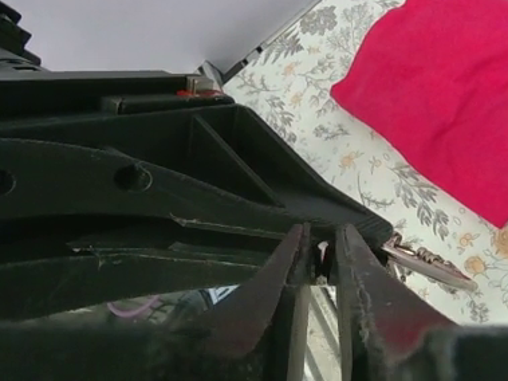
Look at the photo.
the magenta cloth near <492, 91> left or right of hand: Right.
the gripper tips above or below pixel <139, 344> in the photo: Above.
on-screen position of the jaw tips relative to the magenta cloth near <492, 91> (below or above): Below.
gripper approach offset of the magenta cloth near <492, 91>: 0.329 m.
